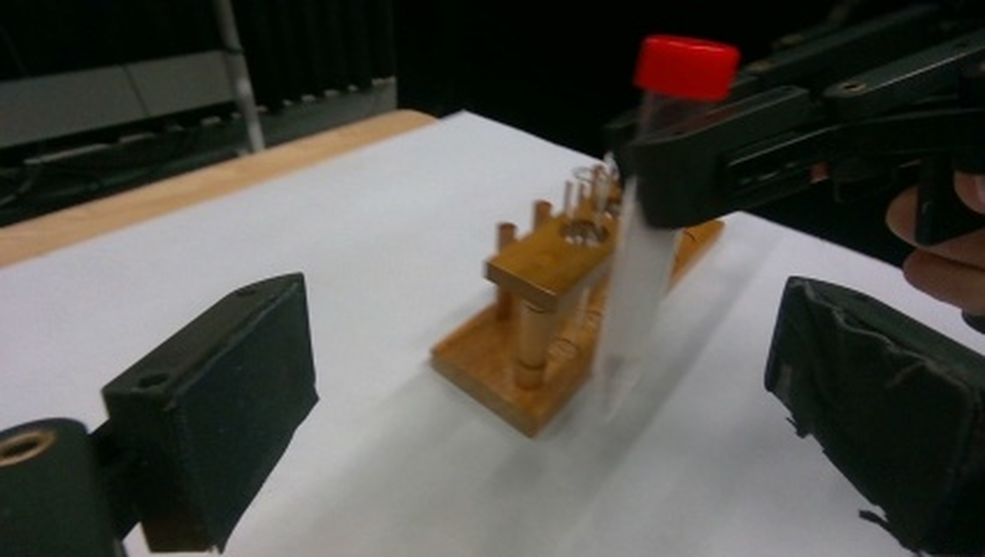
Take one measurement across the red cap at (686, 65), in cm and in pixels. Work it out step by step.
Physical size ≈ 1.3 cm
Edges: (682, 95), (691, 37)
Size in the image = √((691 - 682)² + (95 - 37)²) = 59 px
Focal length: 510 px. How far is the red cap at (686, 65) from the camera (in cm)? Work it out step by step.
Distance = focal length · physical size / size in the image = 510 · 1.3 / 59 = 11.2 cm
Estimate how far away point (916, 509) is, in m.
0.063
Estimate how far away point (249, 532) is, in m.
0.195
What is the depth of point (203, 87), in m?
1.571
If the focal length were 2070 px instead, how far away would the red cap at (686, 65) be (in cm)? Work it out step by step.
Distance = focal length · physical size / size in the image = 2070 · 1.3 / 59 = 45.6 cm
